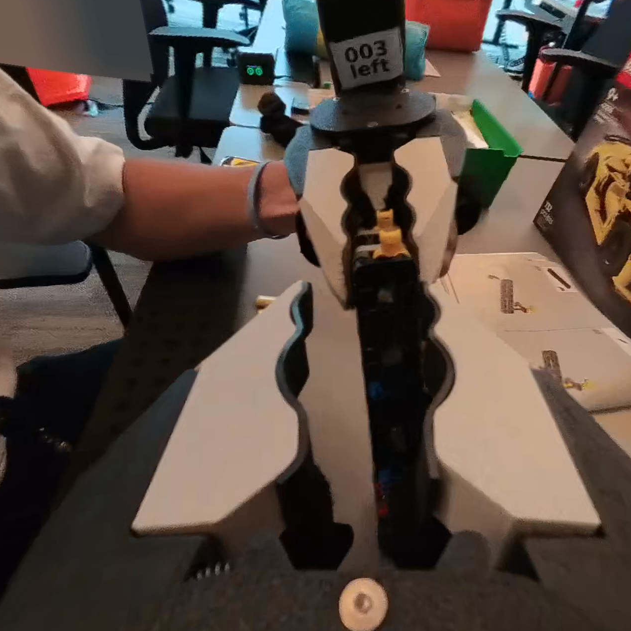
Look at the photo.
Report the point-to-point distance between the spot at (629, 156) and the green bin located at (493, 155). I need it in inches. 6.9 inches
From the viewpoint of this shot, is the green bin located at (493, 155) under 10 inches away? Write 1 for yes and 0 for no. 0
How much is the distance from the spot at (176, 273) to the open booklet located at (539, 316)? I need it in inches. 17.0 inches
